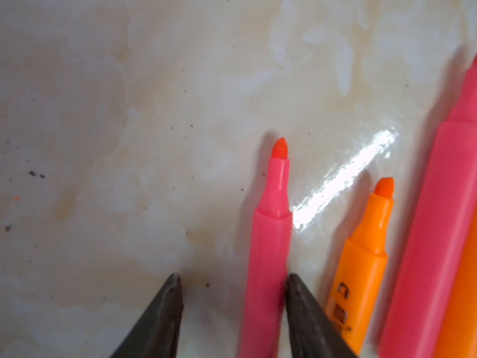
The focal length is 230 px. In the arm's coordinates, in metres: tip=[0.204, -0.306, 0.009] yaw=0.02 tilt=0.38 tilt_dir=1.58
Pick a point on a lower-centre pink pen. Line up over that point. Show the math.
Lower-centre pink pen: at (268, 260)
Where the gripper would land: (231, 282)
Offset right in the picture ≈ 0.014 m
Offset up in the picture ≈ 0.015 m
Picture right, in the arm's axes = (cos(yaw), sin(yaw)) = (cos(0.02), sin(0.02)) = (1.000, 0.020)
Picture up, in the arm's axes = (-sin(yaw), cos(yaw)) = (-0.020, 1.000)
Move = offset right × picture right + offset up × picture up = 0.014 × (1.000, 0.020) + 0.015 × (-0.020, 1.000) = (0.014, 0.015) m
New position = tip + move = (0.204, -0.306) + (0.014, 0.015) = (0.218, -0.291) m
Distance to move = √(0.014² + 0.015²) = 0.021 m
Lined up before moving (within 0.02 m)? 0.021 ≥ 0.02, so no
